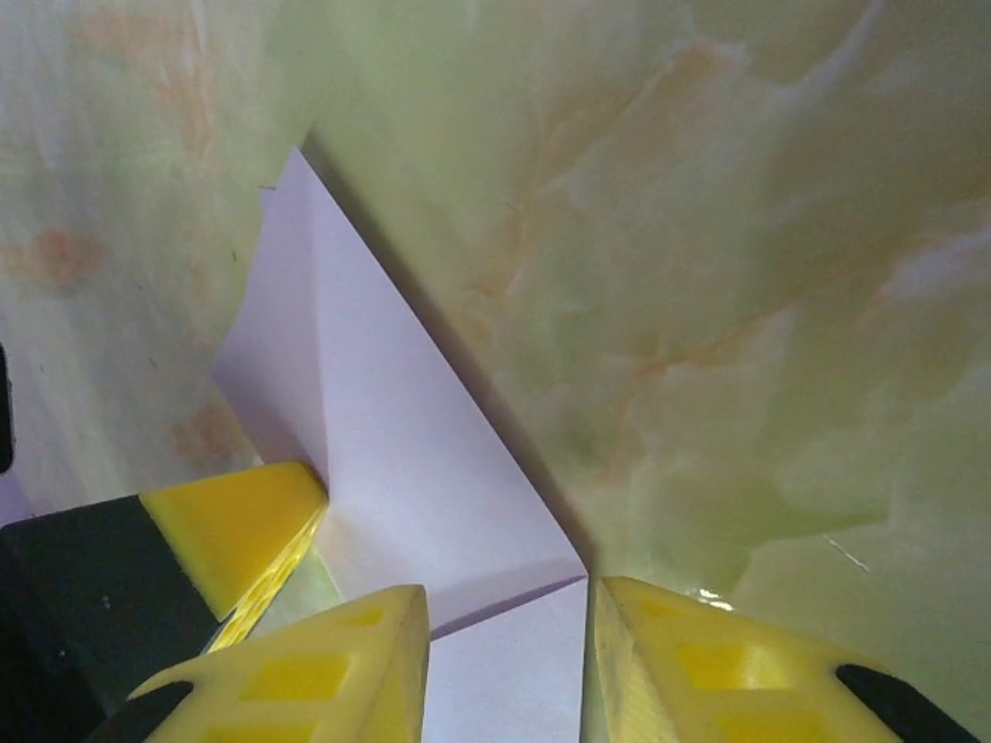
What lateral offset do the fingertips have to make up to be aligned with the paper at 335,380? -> 4.1 centimetres left
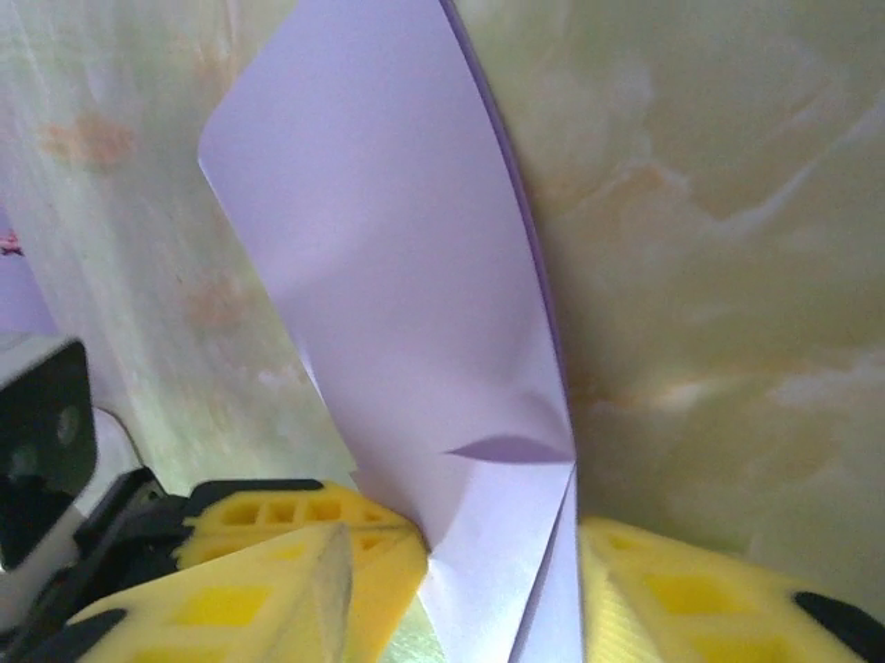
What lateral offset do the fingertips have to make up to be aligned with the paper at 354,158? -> 2.2 centimetres left
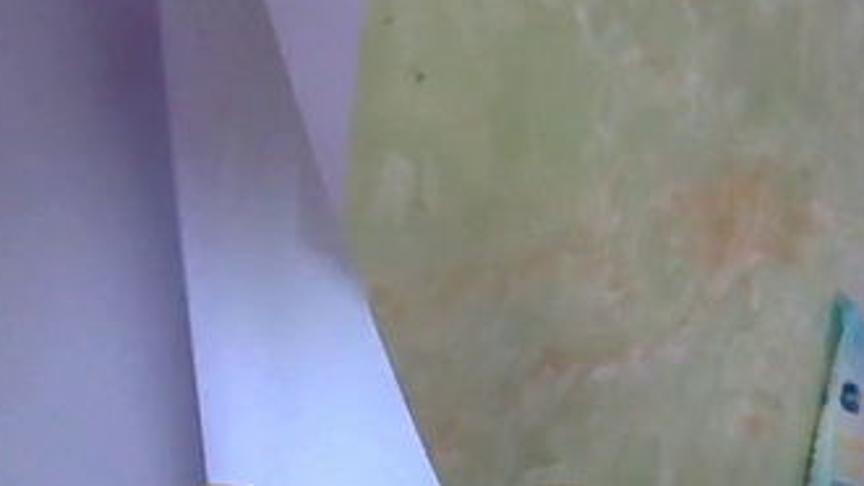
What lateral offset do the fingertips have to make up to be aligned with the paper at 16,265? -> 5.7 centimetres left
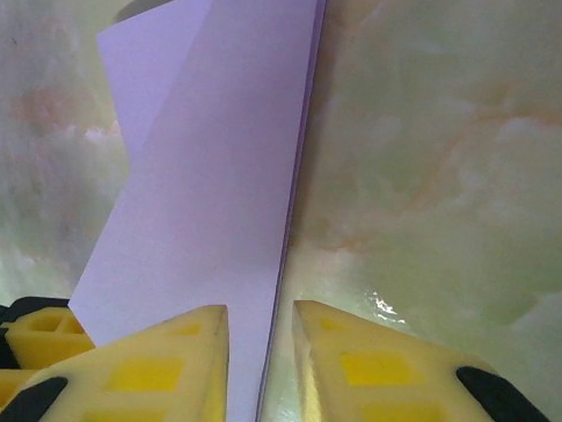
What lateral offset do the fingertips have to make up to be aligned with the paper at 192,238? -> 1.6 centimetres left
